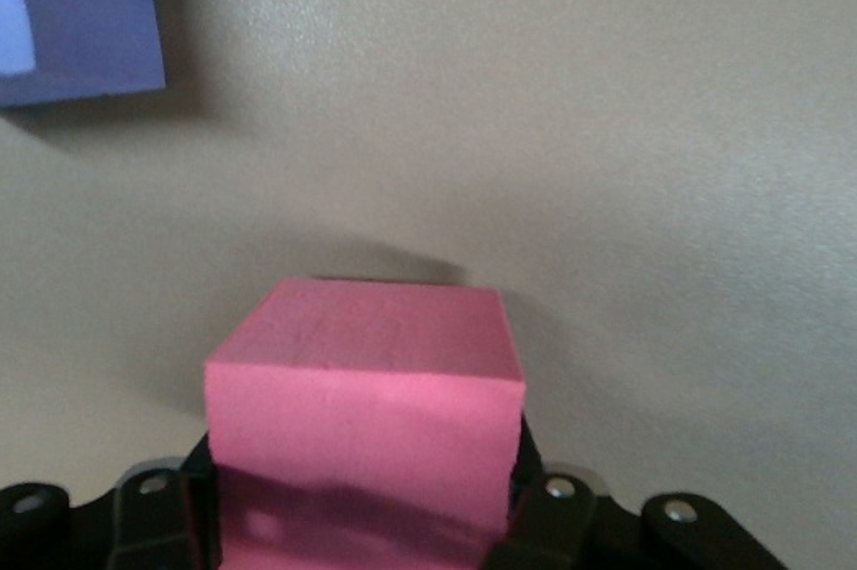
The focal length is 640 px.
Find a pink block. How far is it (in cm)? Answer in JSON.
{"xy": [364, 400], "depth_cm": 11.6}
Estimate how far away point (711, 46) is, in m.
0.177
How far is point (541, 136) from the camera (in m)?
0.184
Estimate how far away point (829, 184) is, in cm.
18.0
